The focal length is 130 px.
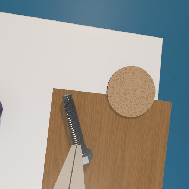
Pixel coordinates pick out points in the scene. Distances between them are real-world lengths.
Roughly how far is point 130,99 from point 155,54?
104mm

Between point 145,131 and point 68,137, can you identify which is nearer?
point 68,137

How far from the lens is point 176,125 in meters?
1.180

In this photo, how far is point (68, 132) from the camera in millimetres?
233

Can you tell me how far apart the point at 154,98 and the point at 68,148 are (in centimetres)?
18.6

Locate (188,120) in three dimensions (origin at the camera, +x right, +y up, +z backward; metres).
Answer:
(0.880, -0.245, -1.198)

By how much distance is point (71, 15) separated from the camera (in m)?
1.027

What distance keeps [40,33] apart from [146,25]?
1.160m

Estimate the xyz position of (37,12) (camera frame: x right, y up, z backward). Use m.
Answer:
(-0.428, 0.619, -0.990)

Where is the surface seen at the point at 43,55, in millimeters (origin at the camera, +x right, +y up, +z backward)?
(-86, 67, -225)

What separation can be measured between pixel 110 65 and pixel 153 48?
0.310 ft

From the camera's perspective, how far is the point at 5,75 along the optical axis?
0.217 meters

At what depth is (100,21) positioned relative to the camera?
41.77 inches

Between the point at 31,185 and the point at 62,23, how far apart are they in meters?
0.283

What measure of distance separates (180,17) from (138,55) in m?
1.305

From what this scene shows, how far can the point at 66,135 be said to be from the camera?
0.762 ft

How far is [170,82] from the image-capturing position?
1.164 m

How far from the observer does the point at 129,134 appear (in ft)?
0.819

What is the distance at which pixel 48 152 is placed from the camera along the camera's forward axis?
229 mm

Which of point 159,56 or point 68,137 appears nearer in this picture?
point 68,137
